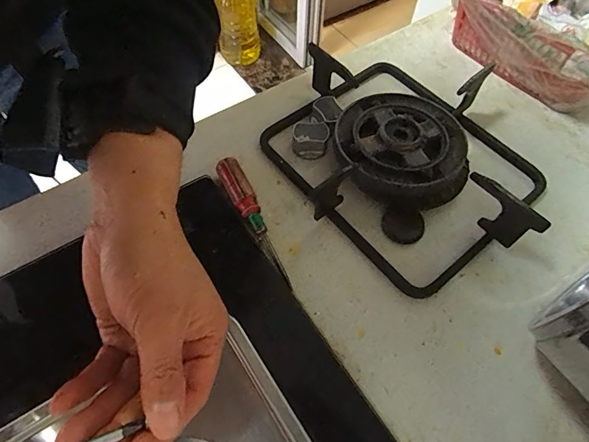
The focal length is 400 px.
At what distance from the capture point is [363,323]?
1.090ft

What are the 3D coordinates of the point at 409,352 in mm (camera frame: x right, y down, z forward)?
(93, 106, 322)

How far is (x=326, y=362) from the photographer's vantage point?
0.352 metres

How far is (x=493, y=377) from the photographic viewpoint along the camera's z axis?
1.028 ft

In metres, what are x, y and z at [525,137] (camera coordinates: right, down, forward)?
(0.247, -0.089, 0.428)

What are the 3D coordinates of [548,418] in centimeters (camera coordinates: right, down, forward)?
(18.9, 14.7, 29.7)

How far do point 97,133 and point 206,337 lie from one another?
13.3 centimetres

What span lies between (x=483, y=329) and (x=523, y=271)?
0.229ft

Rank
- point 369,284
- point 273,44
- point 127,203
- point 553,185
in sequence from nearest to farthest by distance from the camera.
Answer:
point 127,203, point 369,284, point 553,185, point 273,44

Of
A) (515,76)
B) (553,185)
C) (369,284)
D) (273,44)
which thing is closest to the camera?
(369,284)

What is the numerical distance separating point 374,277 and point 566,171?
23.2cm

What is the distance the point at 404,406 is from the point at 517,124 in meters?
0.328

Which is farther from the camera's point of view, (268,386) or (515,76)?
(515,76)

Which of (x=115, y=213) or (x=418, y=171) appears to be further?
(x=418, y=171)

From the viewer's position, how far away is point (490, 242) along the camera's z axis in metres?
0.363

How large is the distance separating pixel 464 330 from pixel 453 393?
52mm

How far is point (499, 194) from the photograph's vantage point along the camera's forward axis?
0.327 meters

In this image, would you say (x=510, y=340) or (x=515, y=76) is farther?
(x=515, y=76)

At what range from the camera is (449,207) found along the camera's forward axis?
15.24 inches

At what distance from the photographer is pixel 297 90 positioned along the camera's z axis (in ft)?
1.532

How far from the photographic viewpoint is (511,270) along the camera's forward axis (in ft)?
1.166

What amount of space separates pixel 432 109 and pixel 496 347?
234mm

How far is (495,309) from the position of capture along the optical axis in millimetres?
338
